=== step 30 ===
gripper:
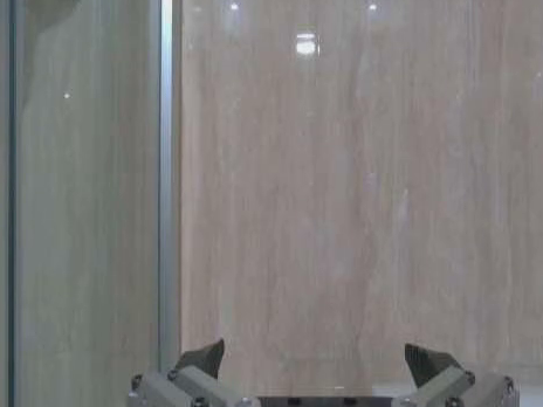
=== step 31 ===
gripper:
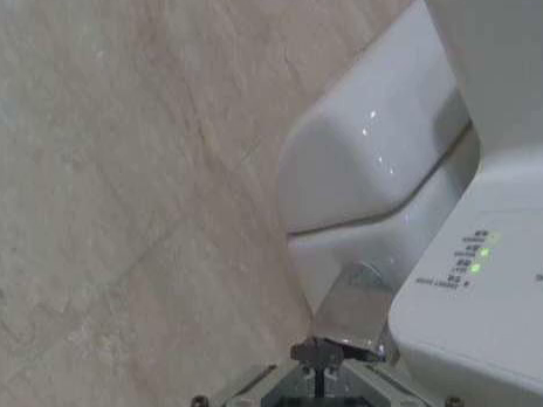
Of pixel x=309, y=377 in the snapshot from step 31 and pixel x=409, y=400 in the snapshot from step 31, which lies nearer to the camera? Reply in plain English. Out of pixel x=309, y=377 in the snapshot from step 31 and pixel x=409, y=400 in the snapshot from step 31, closest to the camera is pixel x=409, y=400 in the snapshot from step 31.
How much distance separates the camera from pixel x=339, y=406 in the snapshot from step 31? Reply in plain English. Pixel x=339, y=406 in the snapshot from step 31 is at a depth of 139 mm.
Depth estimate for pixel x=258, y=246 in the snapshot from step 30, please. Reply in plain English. From the lens, pixel x=258, y=246 in the snapshot from step 30 is about 745 mm away.
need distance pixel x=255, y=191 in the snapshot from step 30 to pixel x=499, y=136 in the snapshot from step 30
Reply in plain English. Taking depth into account, pixel x=255, y=191 in the snapshot from step 30 and pixel x=499, y=136 in the snapshot from step 30 are 471 mm apart.
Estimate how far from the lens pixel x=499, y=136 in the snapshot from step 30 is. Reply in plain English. In camera coordinates, pixel x=499, y=136 in the snapshot from step 30 has a depth of 696 mm.
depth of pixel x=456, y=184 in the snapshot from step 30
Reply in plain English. The z-distance from the camera to pixel x=456, y=184 in the snapshot from step 30 is 705 mm.
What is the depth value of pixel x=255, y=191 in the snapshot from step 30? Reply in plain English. Measured from the camera, pixel x=255, y=191 in the snapshot from step 30 is 753 mm away.
